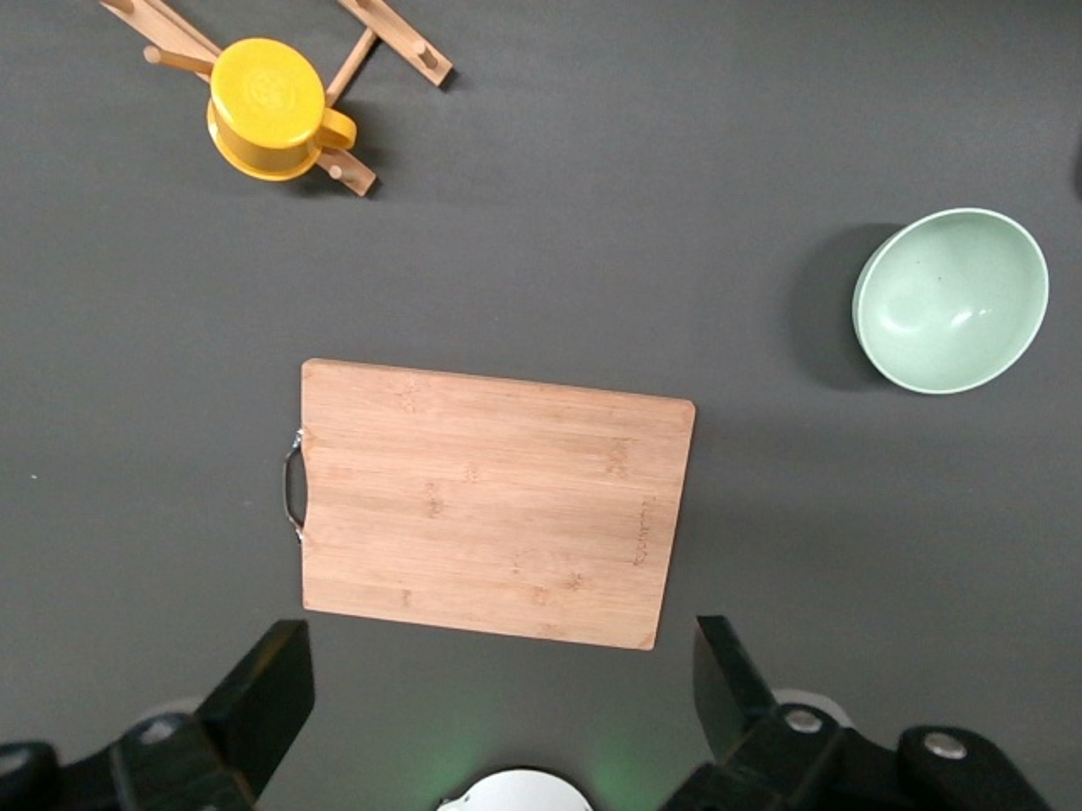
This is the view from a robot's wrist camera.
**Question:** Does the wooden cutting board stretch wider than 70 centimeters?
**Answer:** No

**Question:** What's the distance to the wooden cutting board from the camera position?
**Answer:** 57.3 centimeters

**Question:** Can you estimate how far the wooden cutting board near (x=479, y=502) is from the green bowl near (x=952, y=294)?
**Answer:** 42.1 centimeters

